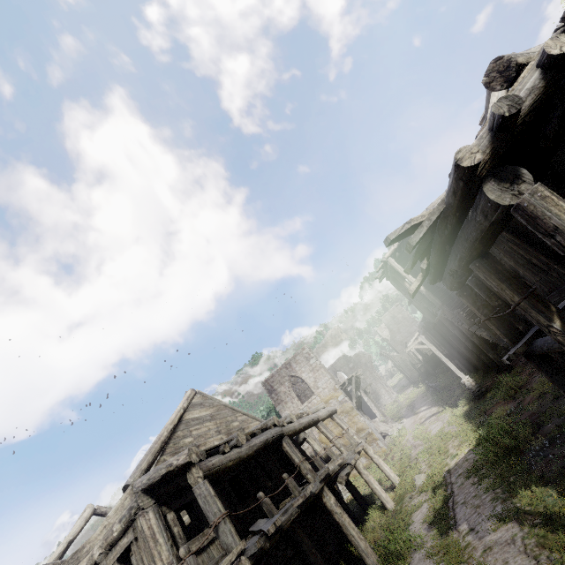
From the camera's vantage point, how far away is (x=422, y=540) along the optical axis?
7.66m

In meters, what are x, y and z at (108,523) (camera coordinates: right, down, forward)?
(-5.28, 7.31, 8.55)

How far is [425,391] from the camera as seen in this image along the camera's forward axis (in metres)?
33.7

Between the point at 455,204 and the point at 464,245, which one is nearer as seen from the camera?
the point at 455,204

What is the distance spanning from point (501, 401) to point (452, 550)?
10.2 metres

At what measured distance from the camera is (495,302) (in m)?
11.3

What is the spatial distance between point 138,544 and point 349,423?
20.5 metres

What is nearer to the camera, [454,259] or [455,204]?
[455,204]

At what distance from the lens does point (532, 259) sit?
7809 mm

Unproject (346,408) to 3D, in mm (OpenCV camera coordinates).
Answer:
(5763, 11328, 25438)

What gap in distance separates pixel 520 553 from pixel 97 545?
35.4 feet

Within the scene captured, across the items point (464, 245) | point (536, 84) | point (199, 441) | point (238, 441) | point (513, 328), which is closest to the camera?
point (536, 84)

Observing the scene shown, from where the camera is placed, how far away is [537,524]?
513 centimetres

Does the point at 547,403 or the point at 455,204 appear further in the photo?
the point at 547,403

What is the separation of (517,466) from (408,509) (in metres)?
4.86

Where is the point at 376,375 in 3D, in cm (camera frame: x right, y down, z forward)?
(1583, 1568, 4756)

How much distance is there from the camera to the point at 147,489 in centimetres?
819

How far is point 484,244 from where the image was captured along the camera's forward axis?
4.81m

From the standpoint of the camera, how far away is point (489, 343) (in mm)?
25203

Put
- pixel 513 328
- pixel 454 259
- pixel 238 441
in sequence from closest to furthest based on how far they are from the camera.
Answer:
pixel 454 259
pixel 513 328
pixel 238 441

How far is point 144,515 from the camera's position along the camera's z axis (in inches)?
307

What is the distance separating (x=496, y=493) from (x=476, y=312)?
4.45m

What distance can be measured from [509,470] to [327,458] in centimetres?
1111
